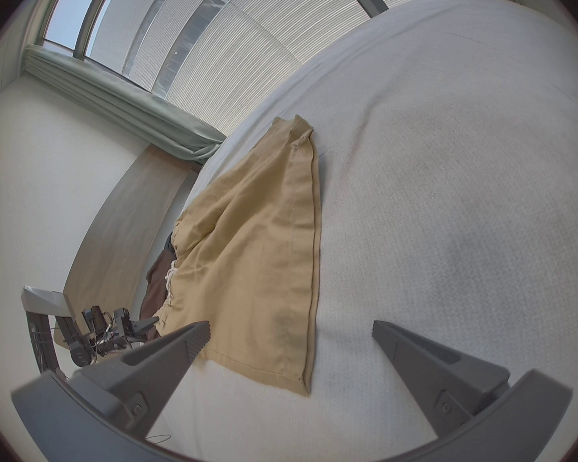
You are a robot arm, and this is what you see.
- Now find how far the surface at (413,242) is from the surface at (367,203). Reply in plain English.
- The 3D distance between the surface at (367,203) and the surface at (413,242) comes to 4.6cm.
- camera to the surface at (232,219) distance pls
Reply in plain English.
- The camera is separated from the surface at (232,219) by 23.8cm.
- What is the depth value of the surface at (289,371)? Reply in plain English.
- The camera depth at the surface at (289,371) is 10.5cm.
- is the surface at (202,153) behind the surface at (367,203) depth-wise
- yes
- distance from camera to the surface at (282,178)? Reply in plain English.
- The surface at (282,178) lies at roughly 20.7cm from the camera.
